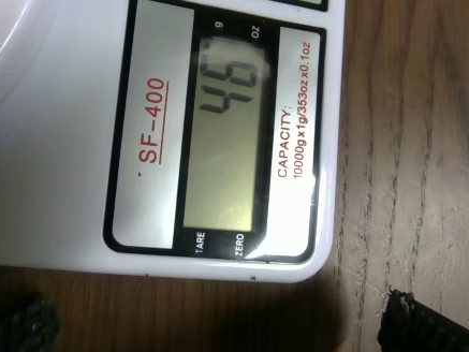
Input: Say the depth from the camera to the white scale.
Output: Roughly 90 millimetres.
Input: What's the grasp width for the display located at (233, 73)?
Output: Roughly 18 millimetres.
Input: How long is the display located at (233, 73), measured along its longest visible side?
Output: Roughly 53 millimetres.
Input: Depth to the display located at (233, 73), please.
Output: Roughly 98 millimetres.
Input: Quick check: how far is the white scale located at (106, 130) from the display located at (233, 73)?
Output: Roughly 38 millimetres.
